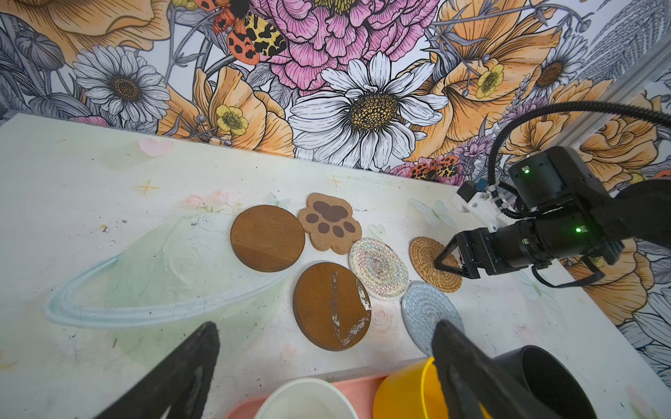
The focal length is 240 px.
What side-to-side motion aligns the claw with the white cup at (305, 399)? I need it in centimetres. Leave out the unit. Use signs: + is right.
-1.5
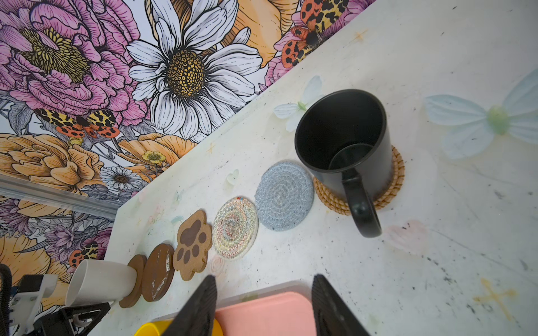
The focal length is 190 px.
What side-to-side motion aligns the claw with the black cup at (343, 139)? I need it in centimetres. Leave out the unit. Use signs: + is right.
+10.4
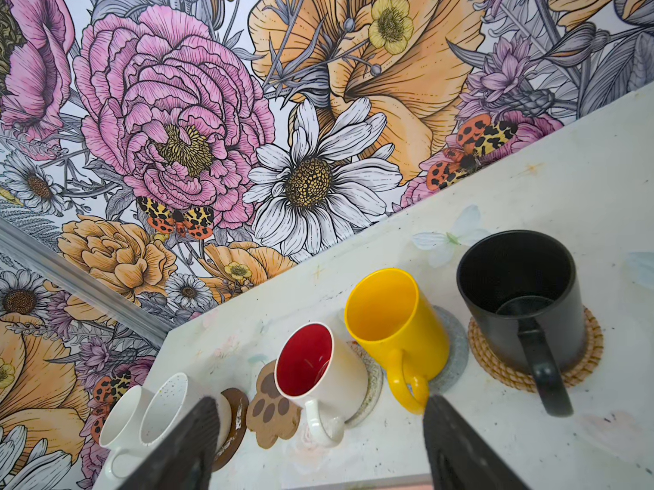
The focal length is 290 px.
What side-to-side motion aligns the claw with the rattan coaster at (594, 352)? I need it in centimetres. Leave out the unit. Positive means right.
+23.6
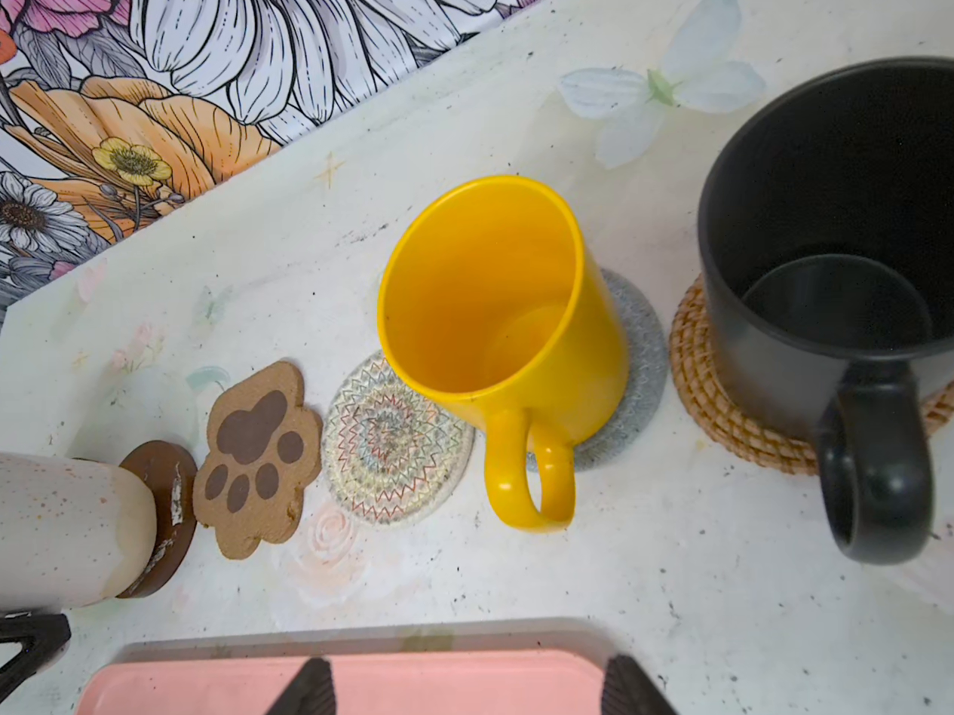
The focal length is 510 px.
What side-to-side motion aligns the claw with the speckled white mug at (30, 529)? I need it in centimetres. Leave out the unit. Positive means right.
-24.4
